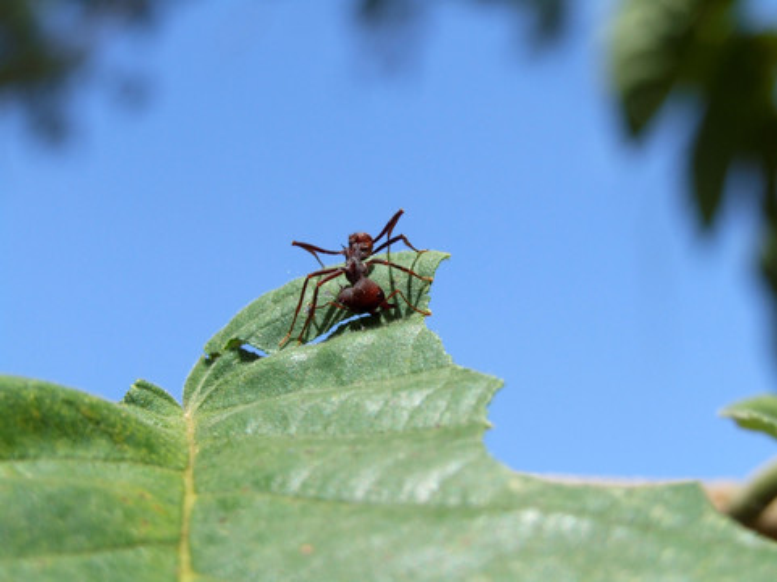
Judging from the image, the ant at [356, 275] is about 14 mm long.
